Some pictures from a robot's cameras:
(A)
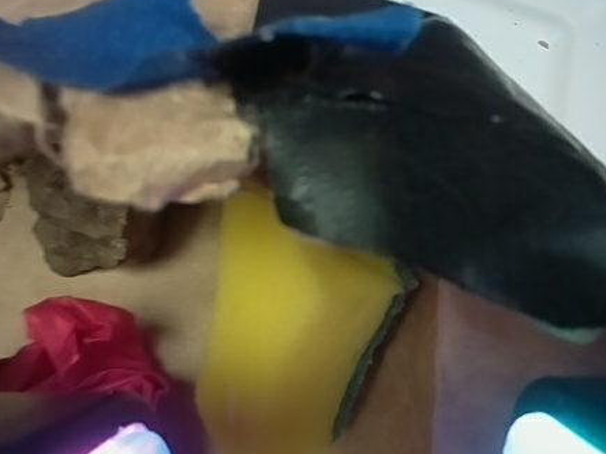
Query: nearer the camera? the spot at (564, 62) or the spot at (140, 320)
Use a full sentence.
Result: Weighing the spot at (564, 62) against the spot at (140, 320) for camera distance, the nearer is the spot at (140, 320).
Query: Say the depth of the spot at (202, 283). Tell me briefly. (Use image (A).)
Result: Measured from the camera, the spot at (202, 283) is 132mm away.
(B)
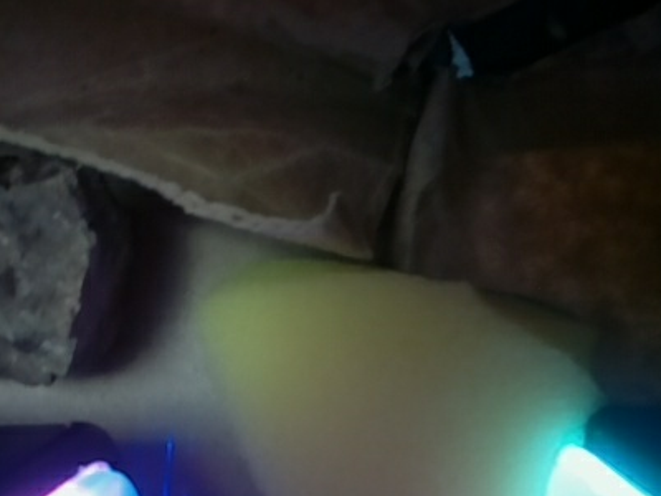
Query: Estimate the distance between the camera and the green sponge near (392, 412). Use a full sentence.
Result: Along the camera's viewing axis, the green sponge near (392, 412) is 83mm out.
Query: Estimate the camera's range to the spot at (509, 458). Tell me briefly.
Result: The spot at (509, 458) is at a depth of 82mm.
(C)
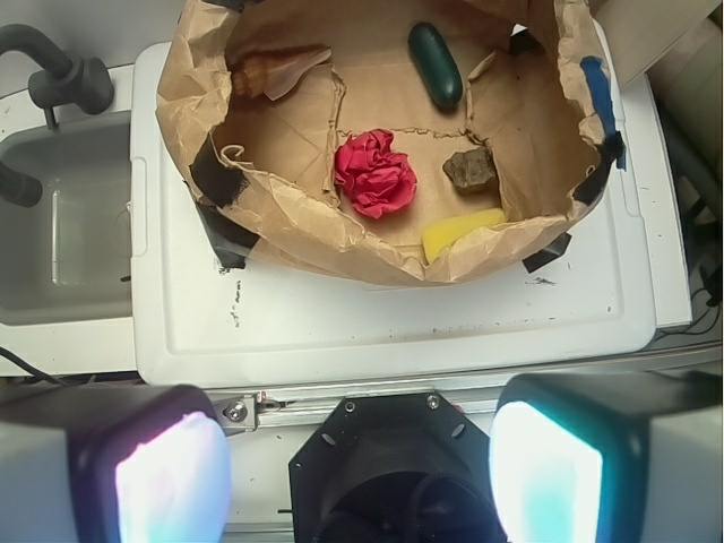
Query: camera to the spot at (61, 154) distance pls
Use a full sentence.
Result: The camera sees the spot at (61, 154) at a depth of 332mm.
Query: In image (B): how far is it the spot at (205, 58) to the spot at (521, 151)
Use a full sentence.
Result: The spot at (521, 151) lies at a distance from the spot at (205, 58) of about 59mm.
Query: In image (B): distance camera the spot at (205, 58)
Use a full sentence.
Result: Looking through the camera, the spot at (205, 58) is about 100mm away.
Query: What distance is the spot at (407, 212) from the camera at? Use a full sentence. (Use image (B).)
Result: The estimated depth of the spot at (407, 212) from the camera is 94mm.
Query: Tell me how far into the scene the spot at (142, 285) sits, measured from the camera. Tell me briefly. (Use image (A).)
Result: The camera is separated from the spot at (142, 285) by 132mm.
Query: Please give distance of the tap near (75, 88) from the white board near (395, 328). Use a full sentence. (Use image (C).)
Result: The distance from the tap near (75, 88) to the white board near (395, 328) is 338mm.
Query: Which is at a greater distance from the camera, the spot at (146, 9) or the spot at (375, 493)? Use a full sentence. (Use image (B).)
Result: Of the pair the spot at (146, 9) and the spot at (375, 493), the one farther out is the spot at (146, 9).
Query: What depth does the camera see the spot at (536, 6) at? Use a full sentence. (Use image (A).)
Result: The camera sees the spot at (536, 6) at a depth of 165mm.
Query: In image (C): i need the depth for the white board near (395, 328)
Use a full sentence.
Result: The white board near (395, 328) lies at roughly 285mm from the camera.
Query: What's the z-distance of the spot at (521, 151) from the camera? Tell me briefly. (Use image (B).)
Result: The camera is separated from the spot at (521, 151) by 97mm.
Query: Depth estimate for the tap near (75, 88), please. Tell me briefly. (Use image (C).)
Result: The scene depth at the tap near (75, 88) is 299mm.
